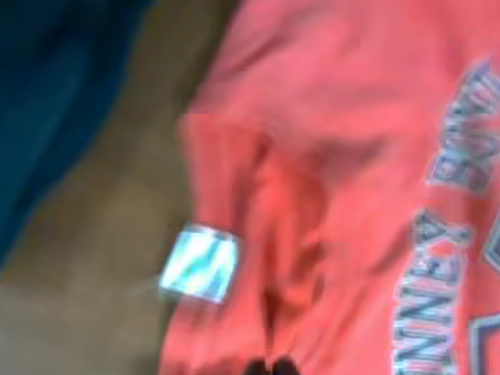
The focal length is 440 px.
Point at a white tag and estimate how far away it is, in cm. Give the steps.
Position in the image: (197, 264)
Edges: (190, 296), (213, 228)
Size in pixels = √((213 − 190)² + (296 − 228)²) = 72 px
True size ≈ 3.9 cm
Distance = focal length × true size / size in pixels = 440 × 3.9 / 72 = 23.8 cm
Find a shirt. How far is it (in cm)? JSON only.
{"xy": [384, 186], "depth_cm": 26.3}
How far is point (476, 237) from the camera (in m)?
0.28
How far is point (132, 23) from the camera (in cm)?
21.2
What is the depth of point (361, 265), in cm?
26.0
